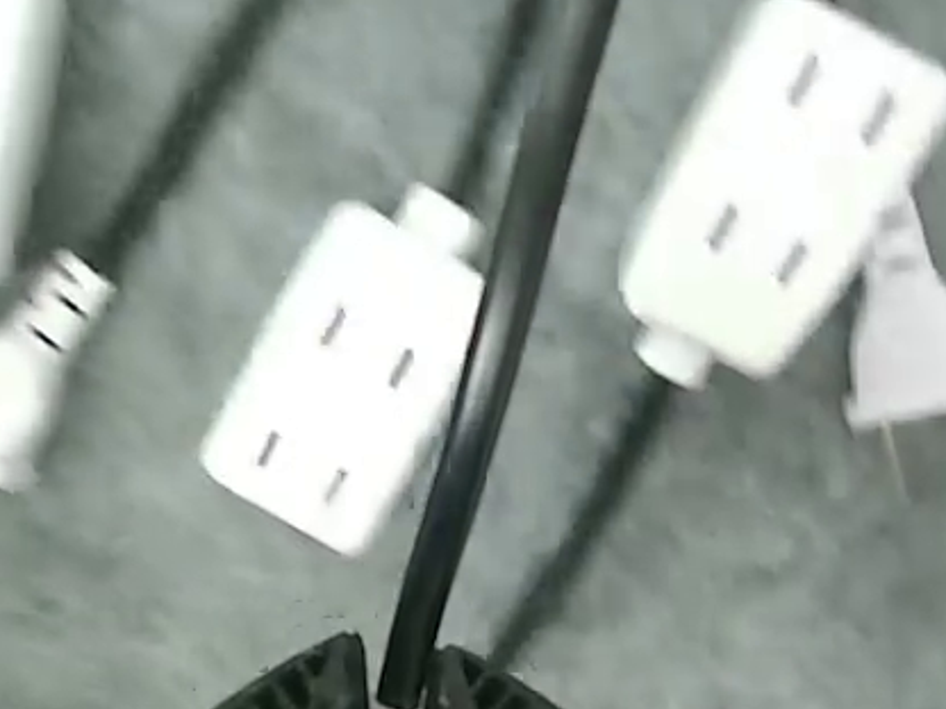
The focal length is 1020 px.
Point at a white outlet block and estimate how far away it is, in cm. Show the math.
Position in the image: (342, 373)
Opposite edges: (276, 515), (450, 201)
Apparent size = √((450 − 276)² + (515 − 201)²) = 359 px
True size ≈ 5.8 cm
Distance from the camera = focal length × true size ÷ apparent size = 1020 × 5.8 ÷ 359 = 16.5 cm
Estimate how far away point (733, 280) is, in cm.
15.8
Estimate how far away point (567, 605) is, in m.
0.19
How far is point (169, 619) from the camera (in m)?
0.19
